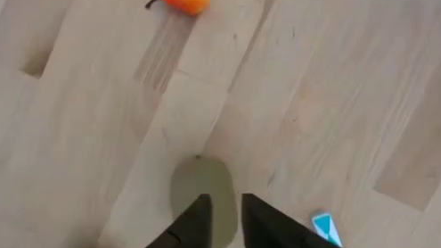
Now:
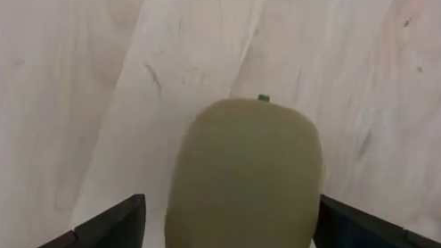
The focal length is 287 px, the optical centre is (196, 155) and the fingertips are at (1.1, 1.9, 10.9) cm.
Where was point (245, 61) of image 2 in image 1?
[213, 131]
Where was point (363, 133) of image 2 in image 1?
[270, 173]
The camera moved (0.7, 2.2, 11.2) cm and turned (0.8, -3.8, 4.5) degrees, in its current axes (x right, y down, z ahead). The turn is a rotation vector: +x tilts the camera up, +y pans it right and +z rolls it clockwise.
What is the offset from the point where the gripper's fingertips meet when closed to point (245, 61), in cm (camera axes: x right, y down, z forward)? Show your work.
Same point in image 1: (213, 131)
Lens distortion: small
Corrected for the turn = (213, 131) rotated by (-0.8, 3.8, -4.5) degrees = (230, 133)
Disparity in y = 133 - 61 = 72 px
Pixels from centre = 133 - 155 = -22 px
Depth = (focal length · move down - pixels from centre · move ahead) / disparity = (287 · 2.2 - (-22) · 11.2) / 72 = (631.4 - (-246.4)) / 72 = 877.8 / 72 = 12.2 cm
Right of the camera = (x - centre x) · depth / focal length = (245 - 196) · 12.2 / 287 = 2.1 cm
Down from the camera = (y - centre y) · depth / focal length = (61 - 155) · 12.2 / 287 = -4.0 cm
Offset = (right, down, depth) - fingertips = (2.1, -4.0, 12.2) - (1.1, 1.9, 10.9) = (1.0, -5.9, 1.3) cm
Between the fingers? no
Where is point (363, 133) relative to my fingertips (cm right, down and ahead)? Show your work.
Same point in image 1: (270, 173)
Lens distortion: small
Corrected for the turn = (270, 173) rotated by (-0.8, 3.8, -4.5) degrees = (292, 171)
Disparity in x = 292 - 363 = -71 px
Pixels from centre = 292 - 196 = 96 px
Depth = (focal length · move right - pixels from centre · move ahead) / disparity = (287 · 0.7 - 96 · 11.2) / (-71) = (200.9 - 1075.2) / (-71) = -874.3 / (-71) = 12.3 cm
Right of the camera = (x - centre x) · depth / focal length = (363 - 196) · 12.3 / 287 = 7.2 cm
Down from the camera = (y - centre y) · depth / focal length = (133 - 155) · 12.3 / 287 = -0.9 cm
Offset = (right, down, depth) - fingertips = (7.2, -0.9, 12.3) - (1.1, 1.9, 10.9) = (6.1, -2.8, 1.4) cm
Between the fingers? no
